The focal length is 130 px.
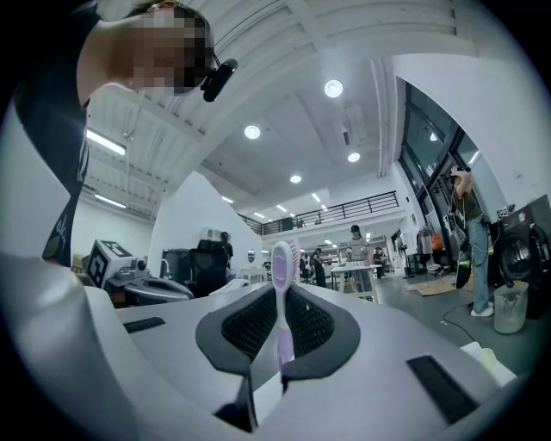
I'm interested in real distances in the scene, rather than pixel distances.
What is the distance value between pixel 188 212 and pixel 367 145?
6989 mm

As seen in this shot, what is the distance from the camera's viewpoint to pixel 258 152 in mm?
5574

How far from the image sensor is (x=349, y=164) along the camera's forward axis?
5.89m

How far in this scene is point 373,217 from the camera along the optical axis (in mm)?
5104

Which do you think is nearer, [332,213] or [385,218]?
[385,218]

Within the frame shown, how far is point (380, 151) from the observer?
4167 millimetres

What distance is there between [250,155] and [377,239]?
901.9cm

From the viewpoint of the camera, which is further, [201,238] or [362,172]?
[362,172]

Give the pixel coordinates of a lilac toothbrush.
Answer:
(281,267)

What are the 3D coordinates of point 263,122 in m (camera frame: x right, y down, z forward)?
(-0.644, -3.651, 4.208)

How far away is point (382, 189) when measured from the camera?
5.22m

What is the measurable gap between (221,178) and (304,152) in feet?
15.86

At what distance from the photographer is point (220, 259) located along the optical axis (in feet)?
5.42

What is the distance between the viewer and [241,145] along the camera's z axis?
16.982 feet

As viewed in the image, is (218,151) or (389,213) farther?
(218,151)

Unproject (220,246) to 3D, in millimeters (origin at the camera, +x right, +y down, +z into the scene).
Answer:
(-851, 385, 1721)

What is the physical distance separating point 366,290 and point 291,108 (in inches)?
219.37

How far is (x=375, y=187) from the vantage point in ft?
17.84
